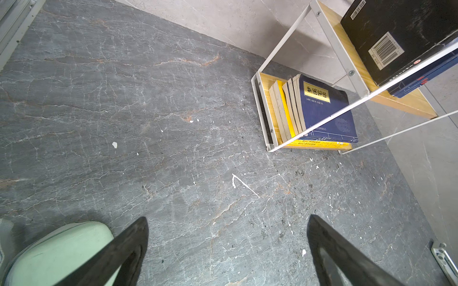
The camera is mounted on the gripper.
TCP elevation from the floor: 17.7 cm
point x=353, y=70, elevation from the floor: 20.5 cm
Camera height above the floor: 27.5 cm
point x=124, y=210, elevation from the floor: 0.0 cm
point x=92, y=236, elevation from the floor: 3.0 cm
